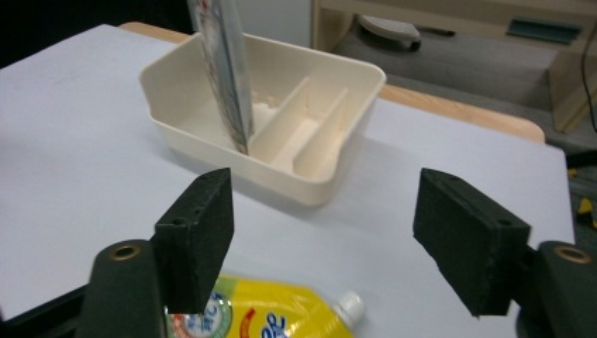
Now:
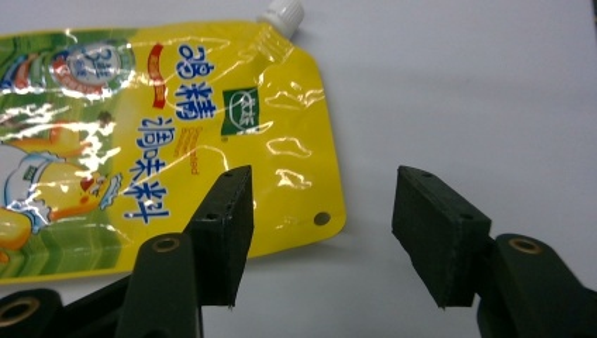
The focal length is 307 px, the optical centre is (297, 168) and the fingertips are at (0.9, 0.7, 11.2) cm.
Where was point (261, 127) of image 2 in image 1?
out of view
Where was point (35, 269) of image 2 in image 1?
out of view
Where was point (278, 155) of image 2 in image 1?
out of view
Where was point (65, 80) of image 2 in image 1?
[177, 330]
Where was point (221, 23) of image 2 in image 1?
[301, 294]
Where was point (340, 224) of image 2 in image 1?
out of view
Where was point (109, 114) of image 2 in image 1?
out of view
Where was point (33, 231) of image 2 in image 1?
out of view
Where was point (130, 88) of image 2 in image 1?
out of view
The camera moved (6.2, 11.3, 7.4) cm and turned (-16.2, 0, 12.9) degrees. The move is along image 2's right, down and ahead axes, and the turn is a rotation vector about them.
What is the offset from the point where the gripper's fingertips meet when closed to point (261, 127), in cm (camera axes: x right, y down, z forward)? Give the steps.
Match in image 1: out of view, so can't triangulate
Depth by eye ≈ 15.3 cm
Right of the camera = (x - centre x) × depth / focal length = (261 - 297) × 15.3 / 307 = -1.8 cm
Down from the camera = (y - centre y) × depth / focal length = (127 - 168) × 15.3 / 307 = -2.0 cm
From the fingertips = (right, down, depth) - fingertips = (-1.8, -2.0, 15.3) - (0.9, 0.7, 11.2) = (-2.7, -2.7, 4.1) cm
Between the fingers? no
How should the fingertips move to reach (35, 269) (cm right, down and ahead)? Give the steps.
Match in image 1: out of view, so can't triangulate
Depth by eye ≈ 13.6 cm
Right of the camera = (x - centre x) × depth / focal length = (35 - 297) × 13.6 / 307 = -11.6 cm
Down from the camera = (y - centre y) × depth / focal length = (269 - 168) × 13.6 / 307 = 4.5 cm
From the fingertips = (right, down, depth) - fingertips = (-11.6, 4.5, 13.6) - (0.9, 0.7, 11.2) = (-12.5, 3.8, 2.4) cm
Between the fingers? no
